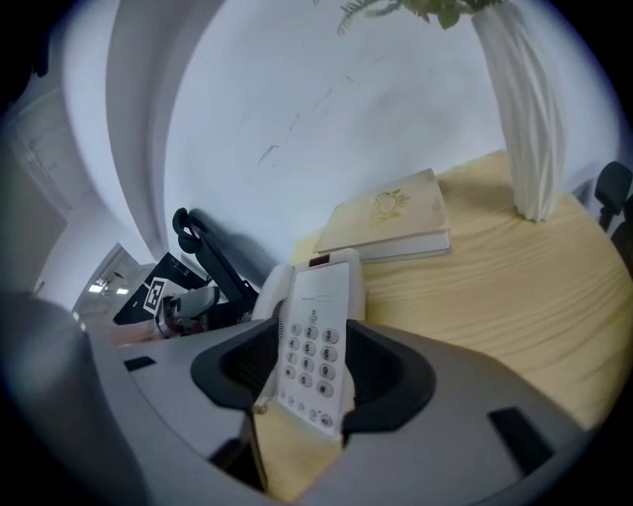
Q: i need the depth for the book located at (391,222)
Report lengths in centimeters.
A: 19.7 cm
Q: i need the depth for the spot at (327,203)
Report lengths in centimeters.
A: 37.6 cm
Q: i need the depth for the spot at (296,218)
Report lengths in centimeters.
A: 44.9 cm
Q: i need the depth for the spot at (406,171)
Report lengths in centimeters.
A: 25.8 cm
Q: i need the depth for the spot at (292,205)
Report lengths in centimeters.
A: 41.4 cm
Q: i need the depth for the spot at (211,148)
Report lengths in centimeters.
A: 32.9 cm
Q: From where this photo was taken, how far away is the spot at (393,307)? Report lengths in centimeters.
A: 17.5 cm
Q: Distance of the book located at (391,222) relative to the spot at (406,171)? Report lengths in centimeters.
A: 15.7 cm
